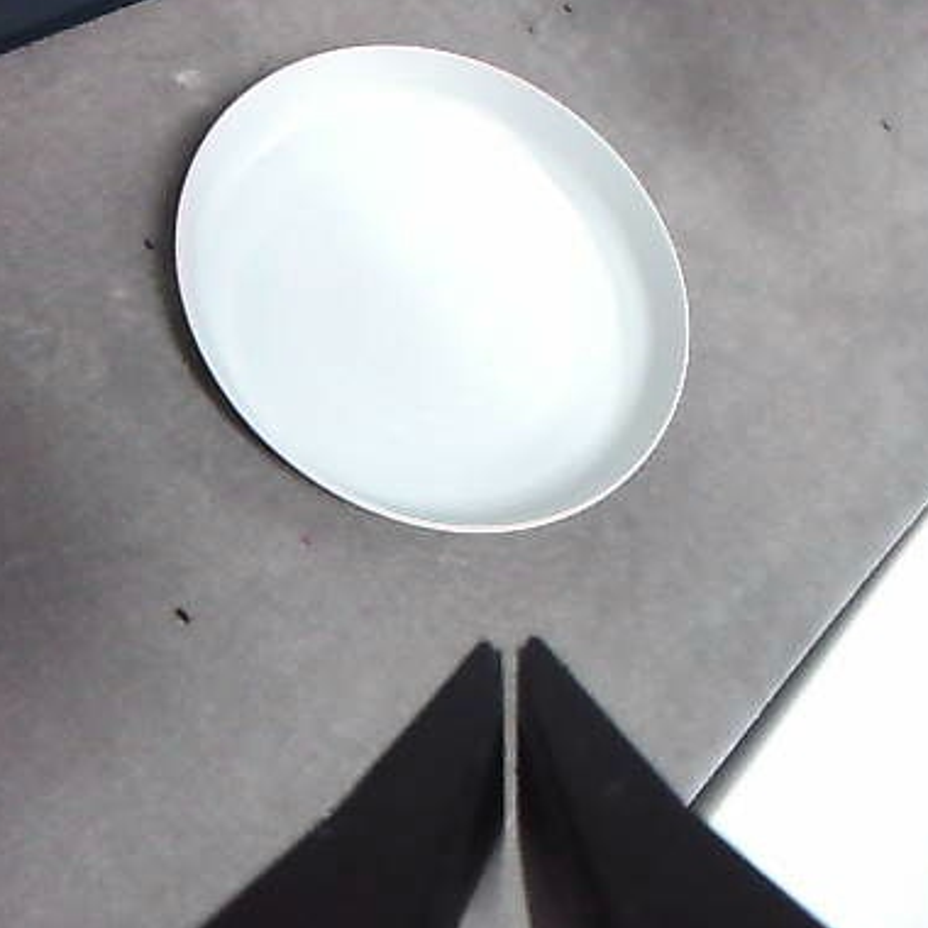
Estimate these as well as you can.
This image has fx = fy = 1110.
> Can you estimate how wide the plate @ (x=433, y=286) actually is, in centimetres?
18.7 cm wide.
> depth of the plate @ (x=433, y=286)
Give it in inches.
15.7 in or so.
